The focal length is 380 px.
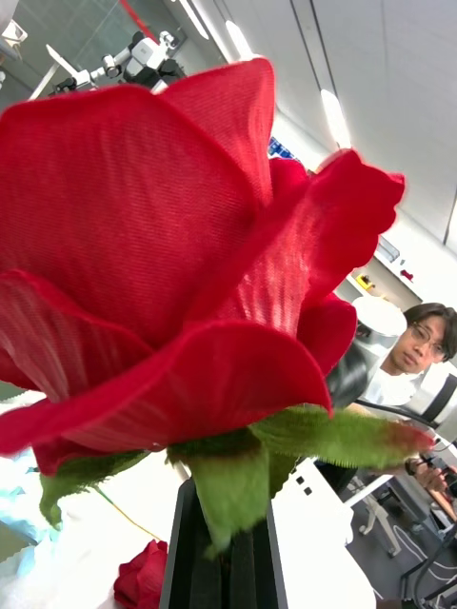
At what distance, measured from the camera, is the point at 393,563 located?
2.989 m

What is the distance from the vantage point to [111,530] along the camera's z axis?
456 millimetres

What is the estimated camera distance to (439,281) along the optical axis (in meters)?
4.121

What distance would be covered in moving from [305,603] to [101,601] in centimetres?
40.2

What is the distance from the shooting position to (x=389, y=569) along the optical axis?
9.421ft

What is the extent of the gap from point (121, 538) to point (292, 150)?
552.4 centimetres

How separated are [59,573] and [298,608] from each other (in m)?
0.429

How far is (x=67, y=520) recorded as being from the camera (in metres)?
0.422

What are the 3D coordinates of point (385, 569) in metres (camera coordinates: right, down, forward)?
(1.213, 2.030, 2.823)

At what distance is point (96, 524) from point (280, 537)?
0.382m

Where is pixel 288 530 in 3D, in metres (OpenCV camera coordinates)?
(0.119, 0.437, 0.715)

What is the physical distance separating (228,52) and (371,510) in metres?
5.648

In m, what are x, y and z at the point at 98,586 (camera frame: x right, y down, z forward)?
(-0.137, 0.303, 0.396)

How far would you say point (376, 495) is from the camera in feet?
11.192

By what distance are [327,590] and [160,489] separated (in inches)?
16.15

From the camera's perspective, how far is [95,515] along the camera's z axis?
1.494ft

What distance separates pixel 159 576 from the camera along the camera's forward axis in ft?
1.287

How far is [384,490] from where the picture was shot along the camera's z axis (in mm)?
3397
